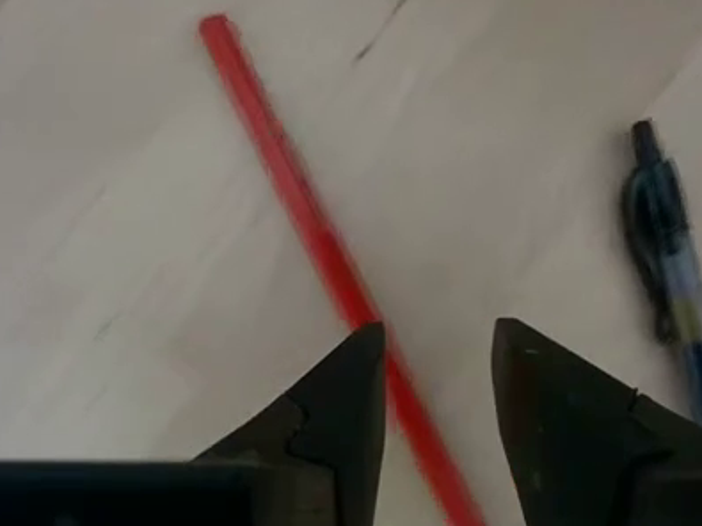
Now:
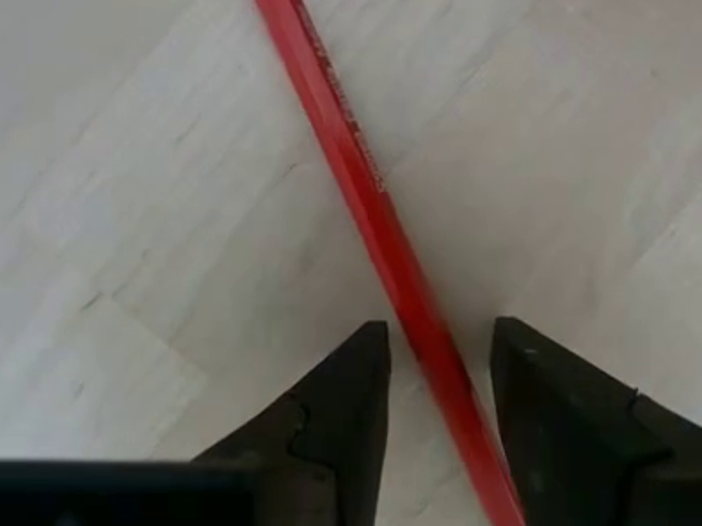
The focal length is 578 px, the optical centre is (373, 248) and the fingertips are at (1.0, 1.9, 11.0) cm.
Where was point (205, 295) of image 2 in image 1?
[193, 317]
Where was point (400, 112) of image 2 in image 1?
[337, 173]
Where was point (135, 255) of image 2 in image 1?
[138, 290]
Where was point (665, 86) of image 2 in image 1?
[538, 140]
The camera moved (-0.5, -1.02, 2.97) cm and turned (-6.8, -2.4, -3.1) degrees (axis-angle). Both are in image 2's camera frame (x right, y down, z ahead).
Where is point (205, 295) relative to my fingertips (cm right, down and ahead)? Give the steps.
Match in image 1: (193, 317)
Lens distortion: small
Without the rotation = (193, 317) rotated by (6.8, 2.4, 3.1) degrees = (219, 239)
Shift in y = 239 - 295 = -56 px
Pixels from centre = 239 - 248 = -9 px
Depth = (focal length × move down - pixels from centre × move ahead) / shift = (578 × (-1.02) - (-9) × 2.97) / (-56) = (-589.56 - (-26.73)) / (-56) = -562.83 / (-56) = 10.1 cm
Right of the camera = (x - centre x) × depth / focal length = (205 - 373) × 10.1 / 578 = -2.9 cm
Down from the camera = (y - centre y) × depth / focal length = (295 - 248) × 10.1 / 578 = 0.8 cm
From the fingertips = (right, down, depth) - fingertips = (-2.9, 0.8, 10.1) - (1.0, 1.9, 11.0) = (-3.9, -1.1, -0.9) cm
If I closed now, would that point be between the fingertips? maybe
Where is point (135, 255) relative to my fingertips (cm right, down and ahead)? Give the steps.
Match in image 1: (138, 290)
Lens distortion: small
Without the rotation = (138, 290) rotated by (6.8, 2.4, 3.1) degrees = (166, 209)
Shift in y = 209 - 255 = -46 px
Pixels from centre = 209 - 248 = -39 px
Depth = (focal length × move down - pixels from centre × move ahead) / shift = (578 × (-1.02) - (-39) × 2.97) / (-46) = (-589.56 - (-115.83)) / (-46) = -473.73 / (-46) = 10.3 cm
Right of the camera = (x - centre x) × depth / focal length = (135 - 373) × 10.3 / 578 = -4.2 cm
Down from the camera = (y - centre y) × depth / focal length = (255 - 248) × 10.3 / 578 = 0.1 cm
From the fingertips = (right, down, depth) - fingertips = (-4.2, 0.1, 10.3) - (1.0, 1.9, 11.0) = (-5.2, -1.8, -0.7) cm
If I closed now, would that point be between the fingertips? no
